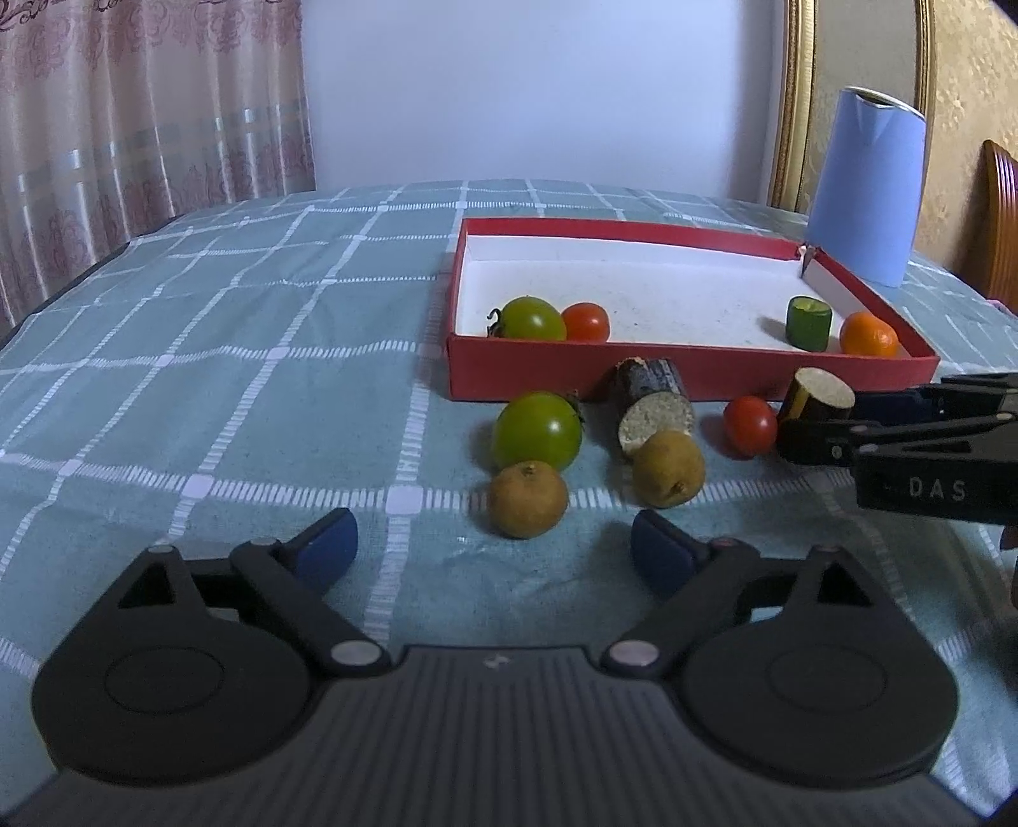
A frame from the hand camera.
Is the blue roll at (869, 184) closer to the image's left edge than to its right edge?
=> No
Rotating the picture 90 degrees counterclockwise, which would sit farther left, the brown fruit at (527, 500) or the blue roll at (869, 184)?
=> The blue roll
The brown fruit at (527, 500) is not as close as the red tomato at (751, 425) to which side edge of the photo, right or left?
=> Right
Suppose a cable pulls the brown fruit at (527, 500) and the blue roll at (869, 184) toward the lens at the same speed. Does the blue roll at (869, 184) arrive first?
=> No
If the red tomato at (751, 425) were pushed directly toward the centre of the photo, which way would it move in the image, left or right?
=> Left
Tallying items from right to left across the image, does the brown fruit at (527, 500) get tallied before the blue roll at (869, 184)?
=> No
